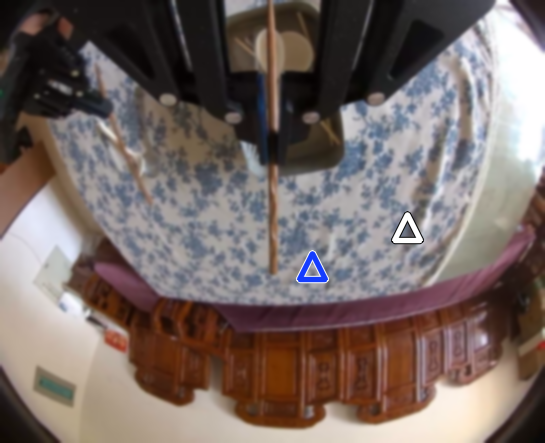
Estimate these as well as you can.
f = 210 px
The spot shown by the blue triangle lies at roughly 18.4 inches from the camera.
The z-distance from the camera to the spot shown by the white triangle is 14.7 inches.
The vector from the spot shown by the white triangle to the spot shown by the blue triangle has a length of 9.2 inches.
